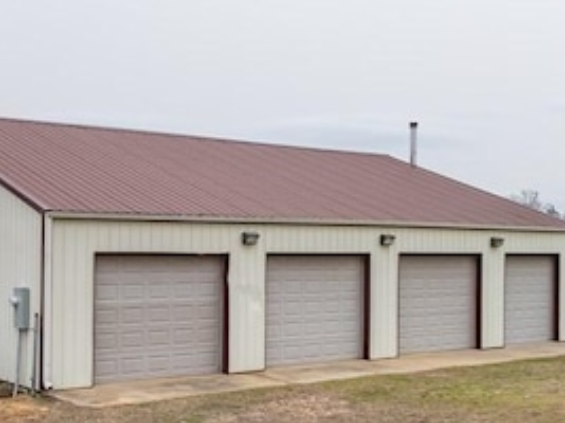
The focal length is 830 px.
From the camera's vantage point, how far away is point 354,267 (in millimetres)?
16293

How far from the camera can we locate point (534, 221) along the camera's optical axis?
20.2 metres

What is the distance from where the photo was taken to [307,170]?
20182 mm

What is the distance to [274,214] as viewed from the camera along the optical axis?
49.2 feet

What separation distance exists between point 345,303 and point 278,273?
174 centimetres

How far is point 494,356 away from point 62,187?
30.8 ft

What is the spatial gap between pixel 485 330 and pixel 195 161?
7365 mm

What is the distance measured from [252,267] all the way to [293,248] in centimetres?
93

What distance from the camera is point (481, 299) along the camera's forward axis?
18396 mm

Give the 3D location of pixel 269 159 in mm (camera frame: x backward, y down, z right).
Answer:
(-20427, -1249, -323)

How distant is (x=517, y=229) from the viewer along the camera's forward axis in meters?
19.2

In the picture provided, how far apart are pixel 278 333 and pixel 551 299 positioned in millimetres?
8344

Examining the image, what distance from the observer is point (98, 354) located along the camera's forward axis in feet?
42.0

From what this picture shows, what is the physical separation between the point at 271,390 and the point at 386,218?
5.30 metres

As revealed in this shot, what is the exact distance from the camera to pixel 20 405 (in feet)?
36.5

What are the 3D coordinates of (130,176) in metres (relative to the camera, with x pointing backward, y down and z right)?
(-15.38, -0.64, -2.83)

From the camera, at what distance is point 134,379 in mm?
13172

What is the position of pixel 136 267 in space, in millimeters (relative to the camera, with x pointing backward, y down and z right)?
(-13260, 906, -2345)
